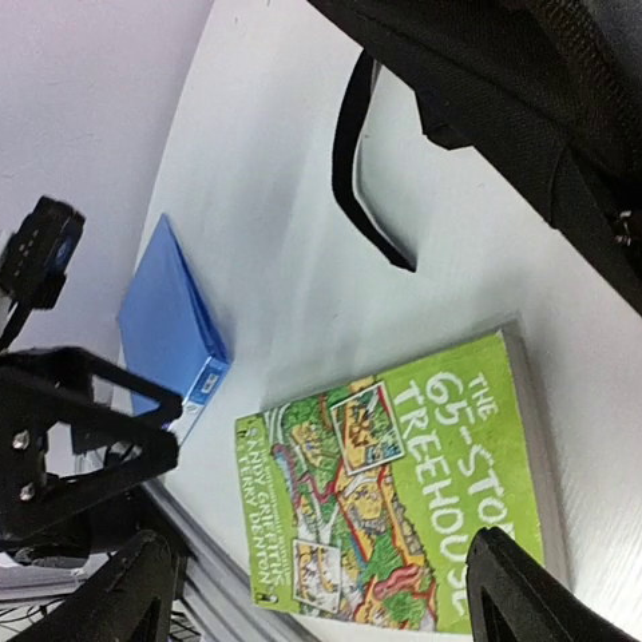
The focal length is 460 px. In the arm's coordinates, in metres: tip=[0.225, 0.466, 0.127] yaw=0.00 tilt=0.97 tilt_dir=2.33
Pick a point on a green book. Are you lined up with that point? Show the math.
Green book: pixel (373, 478)
Where the gripper would land if lowered vertically: (513, 482)
Offset right in the picture ≈ -0.074 m
Offset up in the picture ≈ -0.003 m
Picture right, in the arm's axes = (cos(yaw), sin(yaw)) = (cos(0.00), sin(0.00)) = (1.000, 0.000)
Picture up, in the arm's axes = (-sin(yaw), cos(yaw)) = (0.000, 1.000)
Move = offset right · picture right + offset up · picture up = -0.074 · (1.000, 0.000) + (-0.003) · (0.000, 1.000) = (-0.074, -0.003) m
Goal = tip + move = (0.225, 0.466) + (-0.074, -0.003) = (0.151, 0.463) m
Length of the move = √((-0.074)² + (-0.003)²) = 0.074 m
Lined up (within 0.02 m)? 0.074 ≥ 0.02, so no
